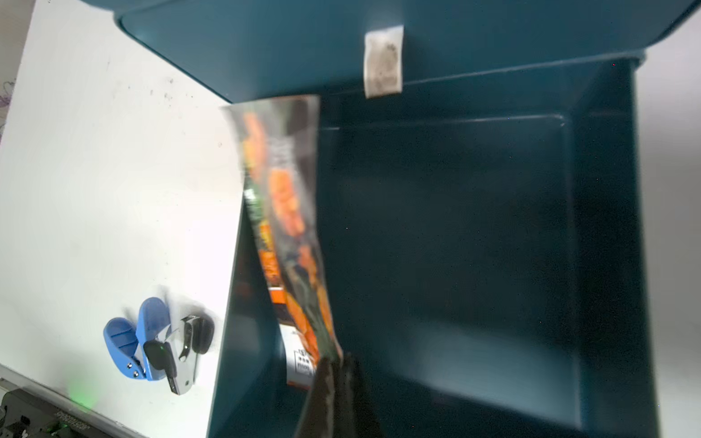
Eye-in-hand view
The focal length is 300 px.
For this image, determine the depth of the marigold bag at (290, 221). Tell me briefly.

Somewhere near 10.3 centimeters.

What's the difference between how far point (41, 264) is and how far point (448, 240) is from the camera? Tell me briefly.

By about 11.8 centimeters.

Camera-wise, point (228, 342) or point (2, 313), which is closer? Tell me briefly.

Point (228, 342) is the nearer one.

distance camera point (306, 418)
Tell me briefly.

Looks like 7.2 centimeters.

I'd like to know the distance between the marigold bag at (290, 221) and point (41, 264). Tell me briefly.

I'd say 39.3 centimeters.

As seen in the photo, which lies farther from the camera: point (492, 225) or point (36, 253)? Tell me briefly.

The more distant is point (36, 253).

